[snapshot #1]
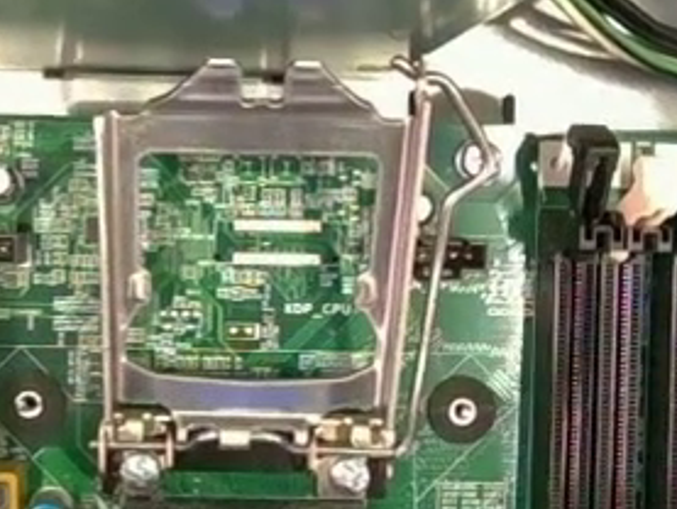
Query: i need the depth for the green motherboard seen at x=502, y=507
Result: 7.0 inches.
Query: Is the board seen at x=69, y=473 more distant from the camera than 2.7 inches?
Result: Yep.
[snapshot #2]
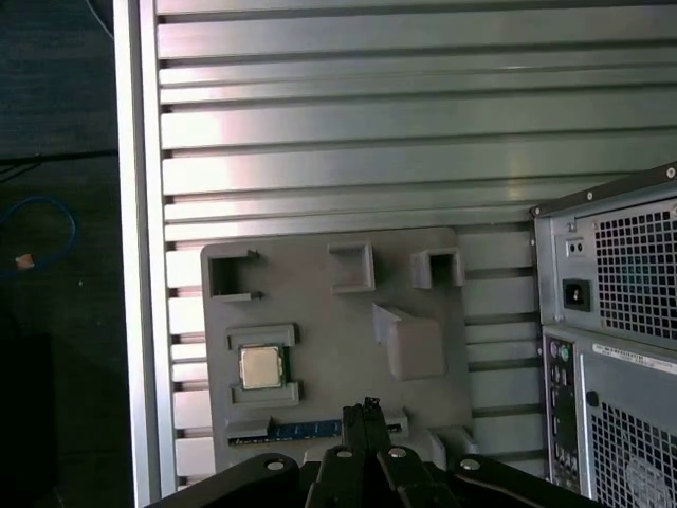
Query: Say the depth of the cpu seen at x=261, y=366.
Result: 13.3 inches.
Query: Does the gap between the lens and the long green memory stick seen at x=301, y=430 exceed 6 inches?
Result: Yep.
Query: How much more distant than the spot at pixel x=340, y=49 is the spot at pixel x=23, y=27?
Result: 34.5 inches.
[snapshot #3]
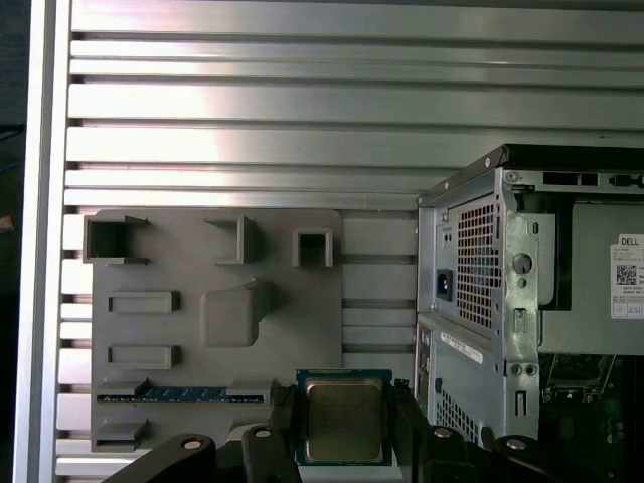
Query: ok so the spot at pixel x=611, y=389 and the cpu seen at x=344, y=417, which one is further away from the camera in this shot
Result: The spot at pixel x=611, y=389.
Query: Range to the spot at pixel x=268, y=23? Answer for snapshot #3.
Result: 14.2 inches.
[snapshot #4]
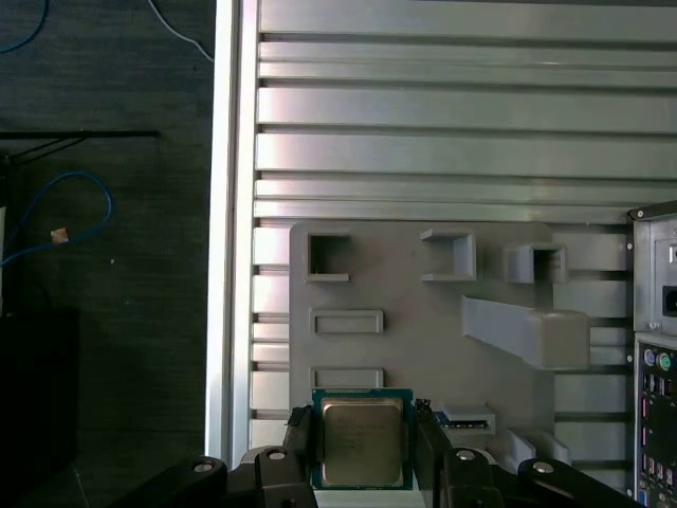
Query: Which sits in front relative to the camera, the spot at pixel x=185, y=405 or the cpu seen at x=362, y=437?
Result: The cpu seen at x=362, y=437.
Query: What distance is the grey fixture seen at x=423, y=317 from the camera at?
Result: 13.5 inches.
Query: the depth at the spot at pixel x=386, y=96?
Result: 14.0 inches.
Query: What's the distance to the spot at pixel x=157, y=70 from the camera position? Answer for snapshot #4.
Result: 48.3 inches.
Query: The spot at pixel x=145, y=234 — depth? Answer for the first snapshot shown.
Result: 6.4 inches.
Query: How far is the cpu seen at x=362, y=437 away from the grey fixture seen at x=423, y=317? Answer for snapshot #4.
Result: 8.1 inches.
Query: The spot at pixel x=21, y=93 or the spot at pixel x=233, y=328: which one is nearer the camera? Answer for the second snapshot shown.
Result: The spot at pixel x=233, y=328.
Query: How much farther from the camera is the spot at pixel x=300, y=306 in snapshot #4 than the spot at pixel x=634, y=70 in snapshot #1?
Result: 6.2 inches.
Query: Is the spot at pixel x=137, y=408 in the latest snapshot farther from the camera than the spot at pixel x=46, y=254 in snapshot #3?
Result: Yep.
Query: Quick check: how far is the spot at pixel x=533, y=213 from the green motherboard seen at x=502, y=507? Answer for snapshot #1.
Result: 2.0 inches.
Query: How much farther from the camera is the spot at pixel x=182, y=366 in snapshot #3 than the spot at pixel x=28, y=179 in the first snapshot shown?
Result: 7.3 inches.
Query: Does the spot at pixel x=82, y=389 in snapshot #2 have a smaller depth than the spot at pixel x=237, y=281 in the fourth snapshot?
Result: Nope.
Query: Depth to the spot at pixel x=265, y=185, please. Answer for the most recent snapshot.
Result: 13.9 inches.
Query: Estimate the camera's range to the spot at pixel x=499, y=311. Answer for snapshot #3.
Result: 7.4 inches.
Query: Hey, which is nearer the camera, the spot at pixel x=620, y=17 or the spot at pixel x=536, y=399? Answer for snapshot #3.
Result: The spot at pixel x=536, y=399.
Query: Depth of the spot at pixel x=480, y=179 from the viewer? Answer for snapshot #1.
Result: 6.8 inches.
